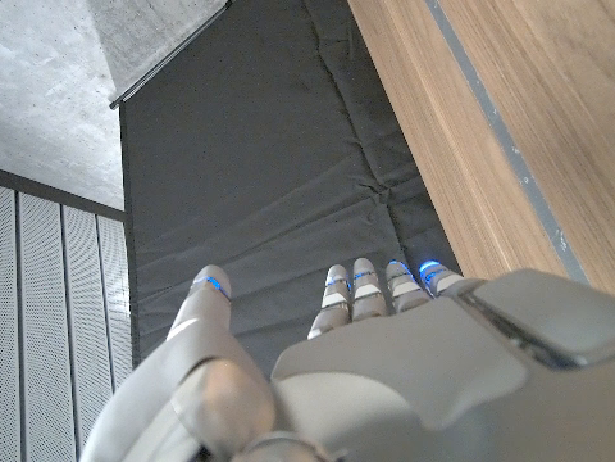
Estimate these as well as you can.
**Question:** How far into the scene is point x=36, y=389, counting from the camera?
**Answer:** About 43.5 inches

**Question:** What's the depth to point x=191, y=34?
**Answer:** About 39.3 inches

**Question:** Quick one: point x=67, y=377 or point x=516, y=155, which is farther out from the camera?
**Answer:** Point x=67, y=377

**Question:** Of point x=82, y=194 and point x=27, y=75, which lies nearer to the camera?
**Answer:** Point x=27, y=75

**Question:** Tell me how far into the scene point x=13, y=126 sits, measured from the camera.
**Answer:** About 43.7 inches

